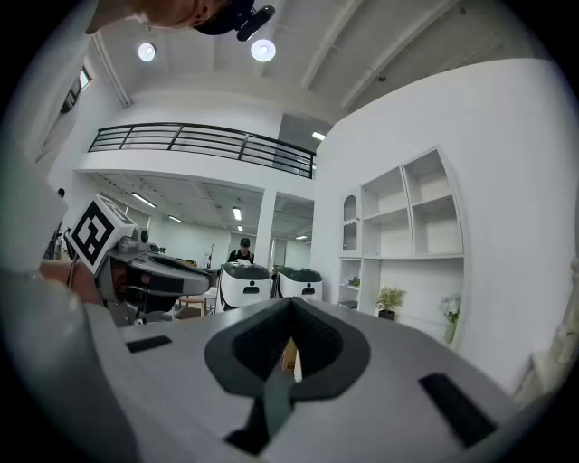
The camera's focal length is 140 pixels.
distance from camera to point x=275, y=248? Give it in meters. Number only.
Answer:
6.02
distance from camera to point x=411, y=255? Give it in meters. Number only.
Answer:
0.65
distance from camera to point x=346, y=208? Give it in meters. Number only.
Answer:
1.29
distance from camera to point x=254, y=136? Give it in meters. Number only.
Answer:
2.64
distance from camera to point x=354, y=202? Give it in meters. Number only.
Answer:
1.20
distance from camera to point x=390, y=225? Give it in meters. Number only.
Answer:
1.05
What's the distance from my viewpoint to point x=354, y=203? Give it in meters. Number only.
Answer:
1.20
